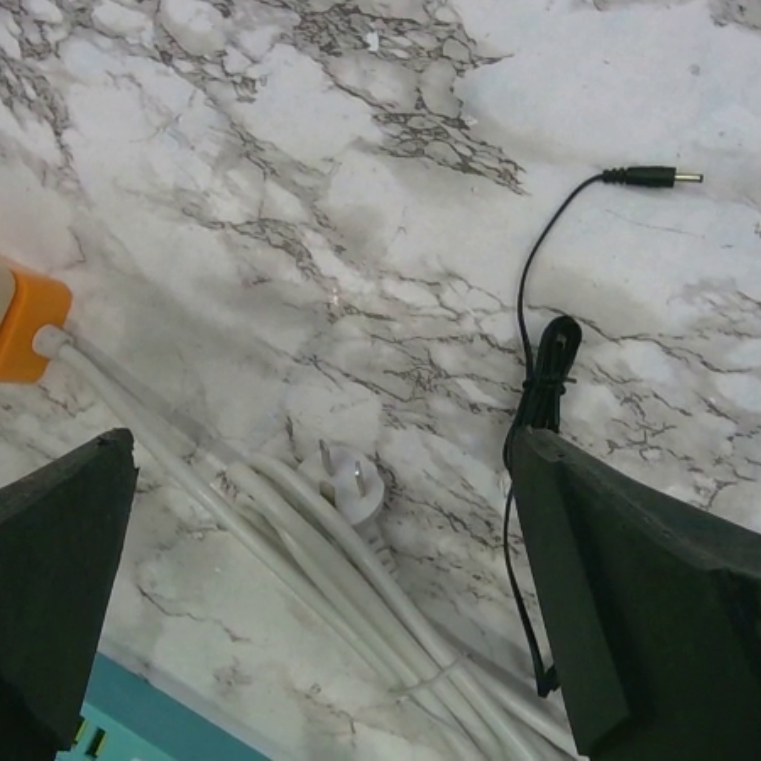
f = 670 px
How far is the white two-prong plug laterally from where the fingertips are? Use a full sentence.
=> The arm's lateral step to align the jaws with the white two-prong plug is 0.003 metres right.
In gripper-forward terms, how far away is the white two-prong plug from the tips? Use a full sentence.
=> For the fingertips to be even with the white two-prong plug, the arm must advance 0.045 metres.
